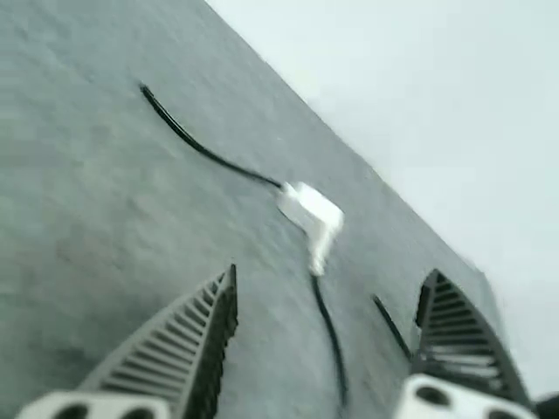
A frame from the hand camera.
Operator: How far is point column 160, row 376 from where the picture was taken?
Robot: 8.1 cm
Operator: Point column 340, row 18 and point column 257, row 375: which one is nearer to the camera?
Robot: point column 257, row 375
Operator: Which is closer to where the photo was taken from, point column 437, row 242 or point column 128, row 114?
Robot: point column 128, row 114
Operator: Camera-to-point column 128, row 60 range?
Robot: 26.6 cm
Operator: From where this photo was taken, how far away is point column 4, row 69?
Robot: 19.4 cm
